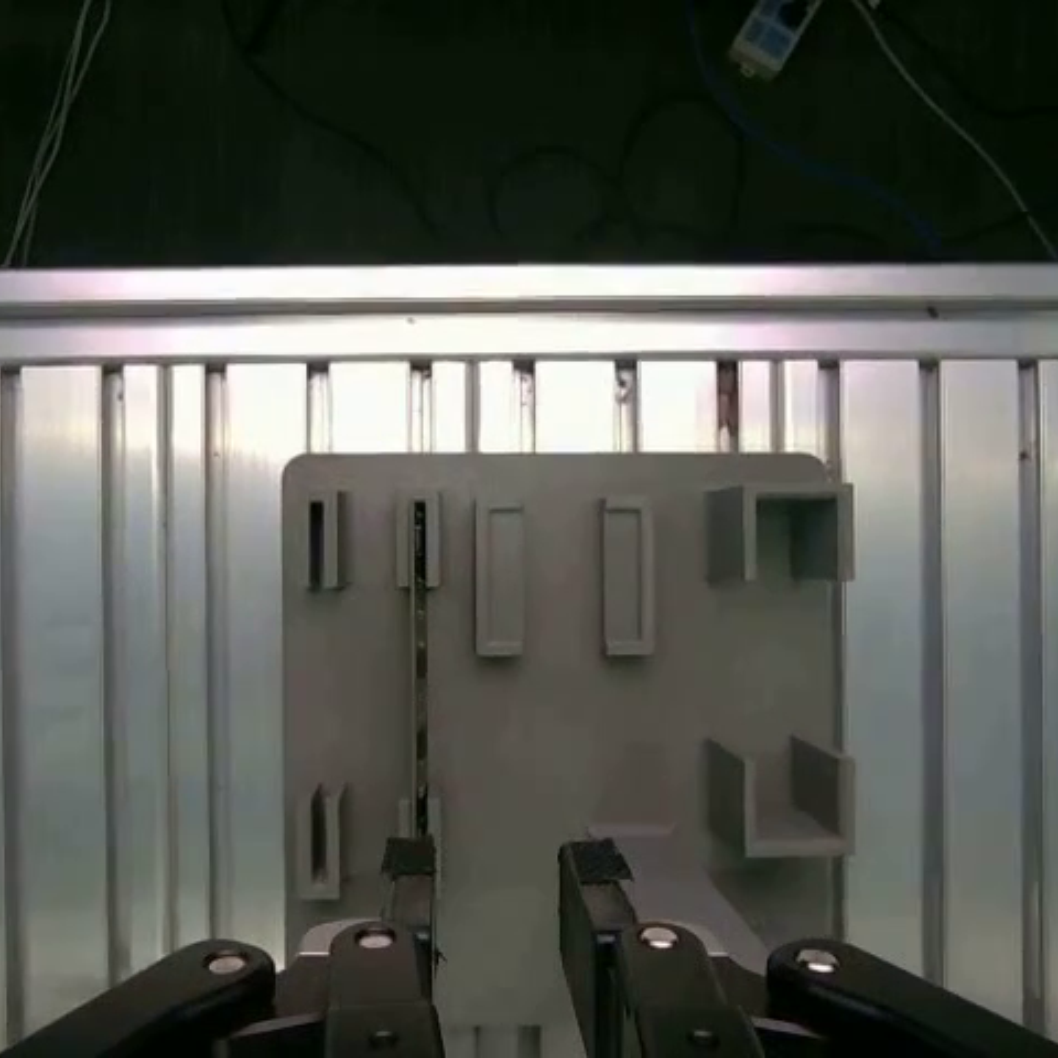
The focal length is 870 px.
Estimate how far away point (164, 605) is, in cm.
33.7
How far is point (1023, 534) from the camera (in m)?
0.339
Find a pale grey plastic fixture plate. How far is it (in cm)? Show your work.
Position in the image: (631, 607)
Edges: (287, 740), (834, 740)
Apparent size = 834 − 287 = 547 px
Actual size ≈ 20.7 cm
Distance from the camera = focal length × actual size / apparent size = 870 × 20.7 / 547 = 32.9 cm
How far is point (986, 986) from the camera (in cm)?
33.5
